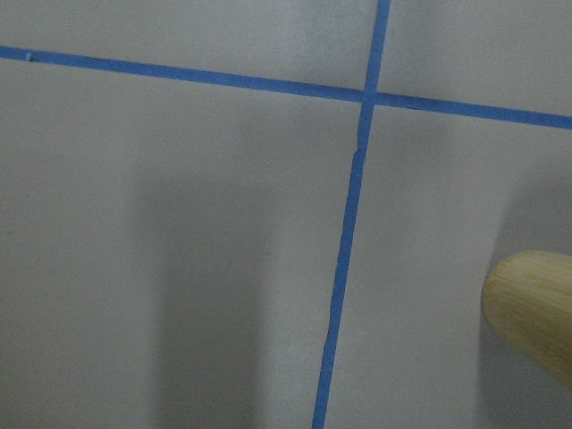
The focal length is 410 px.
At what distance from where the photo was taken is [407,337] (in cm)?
34.2

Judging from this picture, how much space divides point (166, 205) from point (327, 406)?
0.217m

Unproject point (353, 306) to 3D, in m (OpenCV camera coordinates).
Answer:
(0.055, 0.077, 0.343)

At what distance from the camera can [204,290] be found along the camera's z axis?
0.349 metres

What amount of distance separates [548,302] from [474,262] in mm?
84

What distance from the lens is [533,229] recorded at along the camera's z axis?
33.3 cm

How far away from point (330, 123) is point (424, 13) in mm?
114

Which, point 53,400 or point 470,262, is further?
point 53,400

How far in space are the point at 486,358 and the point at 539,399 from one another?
55mm

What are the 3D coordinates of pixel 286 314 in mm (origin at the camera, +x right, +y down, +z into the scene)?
(-1, 85, 346)

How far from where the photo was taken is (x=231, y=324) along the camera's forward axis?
0.349 meters

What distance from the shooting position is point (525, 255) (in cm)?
32.2

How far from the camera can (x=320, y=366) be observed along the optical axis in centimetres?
34.7

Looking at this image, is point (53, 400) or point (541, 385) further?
point (53, 400)

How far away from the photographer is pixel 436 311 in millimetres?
340

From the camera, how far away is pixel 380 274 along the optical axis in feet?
1.119

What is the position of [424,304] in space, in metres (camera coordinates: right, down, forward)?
(0.113, 0.075, 0.340)

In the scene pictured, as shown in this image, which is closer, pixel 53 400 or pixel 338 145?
pixel 338 145

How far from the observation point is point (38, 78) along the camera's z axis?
34.8 centimetres

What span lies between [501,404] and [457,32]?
0.305 m

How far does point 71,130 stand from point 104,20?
0.095 meters
